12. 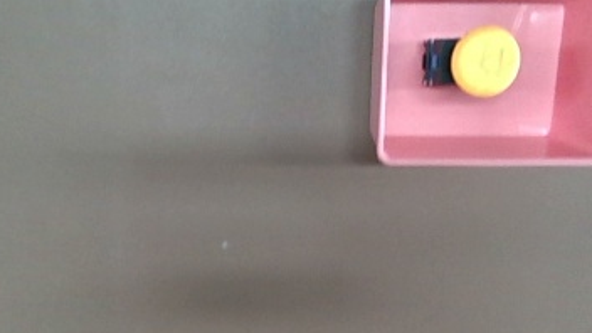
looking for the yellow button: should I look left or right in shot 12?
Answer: right
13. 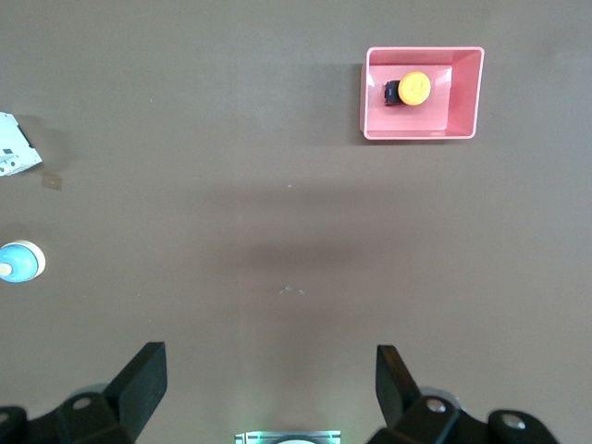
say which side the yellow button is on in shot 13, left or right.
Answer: right
